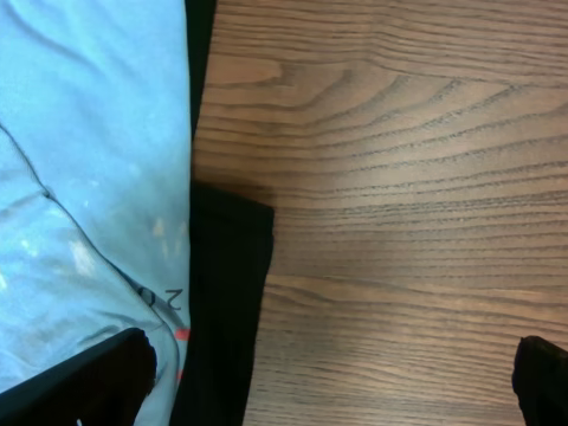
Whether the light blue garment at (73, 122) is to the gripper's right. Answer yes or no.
No
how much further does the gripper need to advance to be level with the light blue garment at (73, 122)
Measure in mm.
To be level with the light blue garment at (73, 122), the gripper must still advance 135 mm.
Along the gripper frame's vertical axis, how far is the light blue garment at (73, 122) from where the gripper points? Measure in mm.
The TCP, moving up or down in the end effector's frame to center on the light blue garment at (73, 122), needs to go 26 mm up.
